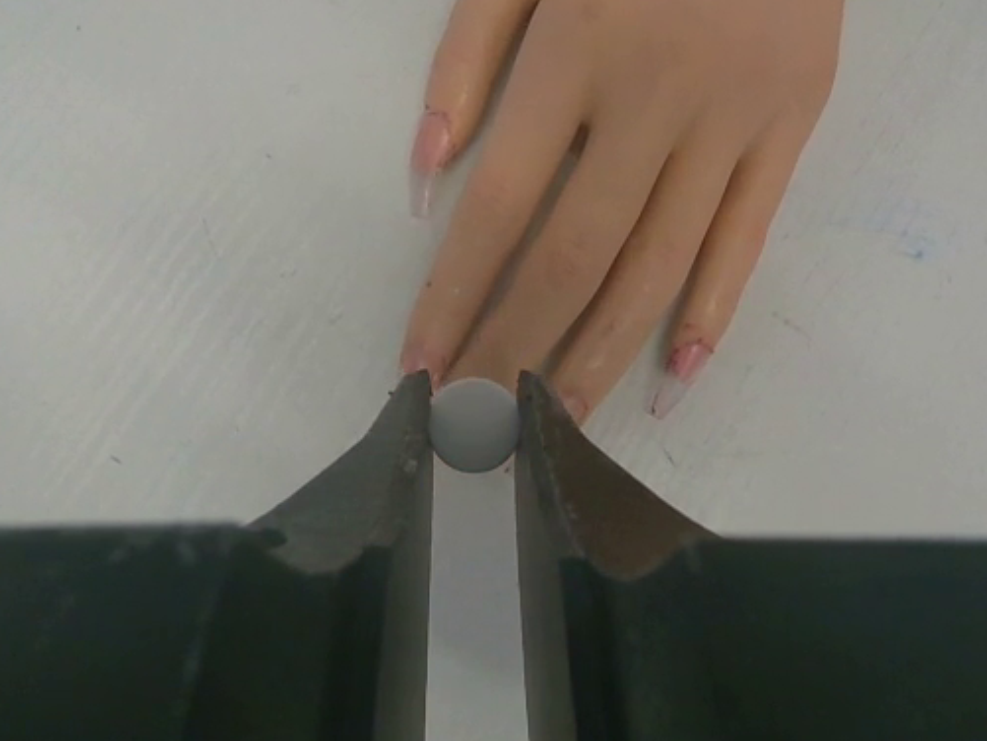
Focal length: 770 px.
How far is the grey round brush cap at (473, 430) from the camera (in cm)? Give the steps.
Actual size ≈ 1.5 cm
Opposite edges: (473, 379), (473, 473)
Size in the image = 473 - 379 = 94 px
Distance from the camera = focal length × actual size / size in the image = 770 × 1.5 / 94 = 12.3 cm
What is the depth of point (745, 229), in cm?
16.9
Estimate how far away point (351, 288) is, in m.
0.18
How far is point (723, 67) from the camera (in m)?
0.16
